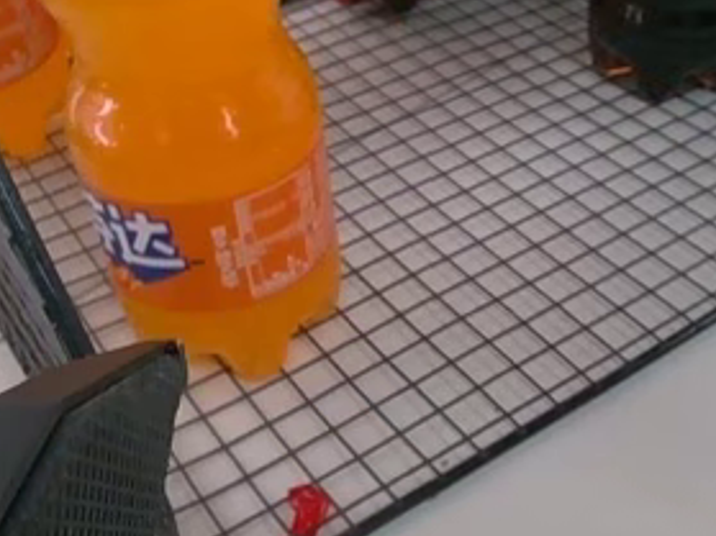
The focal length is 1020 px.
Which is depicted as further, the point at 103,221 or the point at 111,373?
the point at 103,221

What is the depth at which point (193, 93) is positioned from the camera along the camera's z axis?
226 mm

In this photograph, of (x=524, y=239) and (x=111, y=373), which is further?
(x=524, y=239)

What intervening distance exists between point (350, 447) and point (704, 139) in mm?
179

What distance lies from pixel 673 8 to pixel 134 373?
299 mm

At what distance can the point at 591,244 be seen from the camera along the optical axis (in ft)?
1.034

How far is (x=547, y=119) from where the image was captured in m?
0.372

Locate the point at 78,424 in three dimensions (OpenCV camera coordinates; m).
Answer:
(-0.022, 0.012, 0.080)

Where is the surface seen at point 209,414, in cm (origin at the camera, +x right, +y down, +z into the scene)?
(-4.0, 4.0, 27.9)

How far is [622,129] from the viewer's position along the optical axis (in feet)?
1.187

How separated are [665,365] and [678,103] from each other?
136 millimetres

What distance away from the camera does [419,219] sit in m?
0.335

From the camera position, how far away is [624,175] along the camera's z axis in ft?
1.120

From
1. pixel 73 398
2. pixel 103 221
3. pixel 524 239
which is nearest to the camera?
pixel 73 398

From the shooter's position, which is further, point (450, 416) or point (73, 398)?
point (450, 416)

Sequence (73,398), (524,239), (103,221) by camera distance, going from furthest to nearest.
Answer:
(524,239) > (103,221) > (73,398)

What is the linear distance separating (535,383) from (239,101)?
4.32 inches

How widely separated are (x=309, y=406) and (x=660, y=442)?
9.4 cm

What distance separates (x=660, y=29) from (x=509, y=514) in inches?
7.57

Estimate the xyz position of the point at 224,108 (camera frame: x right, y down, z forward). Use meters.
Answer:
(-0.030, -0.036, 0.230)

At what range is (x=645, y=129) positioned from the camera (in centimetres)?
36.0

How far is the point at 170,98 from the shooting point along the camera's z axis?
0.740ft

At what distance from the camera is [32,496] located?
71mm
